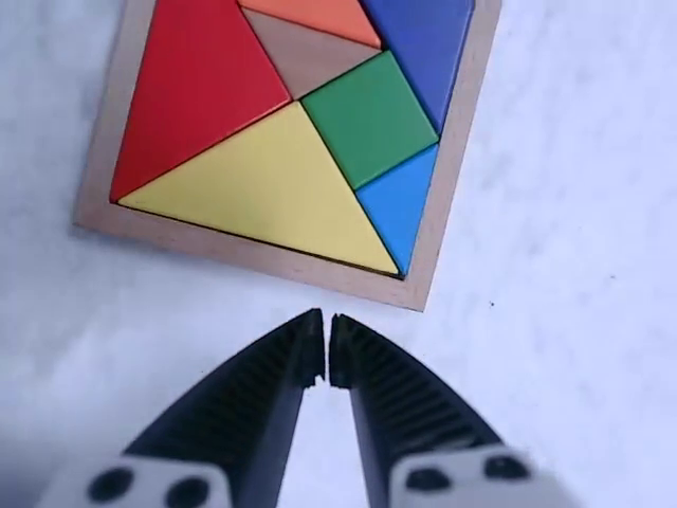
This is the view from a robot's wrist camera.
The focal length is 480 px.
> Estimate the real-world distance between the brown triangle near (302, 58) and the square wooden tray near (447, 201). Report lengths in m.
Around 0.072 m.
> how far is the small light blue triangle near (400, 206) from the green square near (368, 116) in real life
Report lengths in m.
Around 0.034 m.
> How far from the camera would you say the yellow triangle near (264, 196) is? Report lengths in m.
Around 0.171 m.
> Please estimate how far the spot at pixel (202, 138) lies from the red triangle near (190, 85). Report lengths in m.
Around 0.018 m.
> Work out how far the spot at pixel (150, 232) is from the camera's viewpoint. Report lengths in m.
Around 0.167 m.
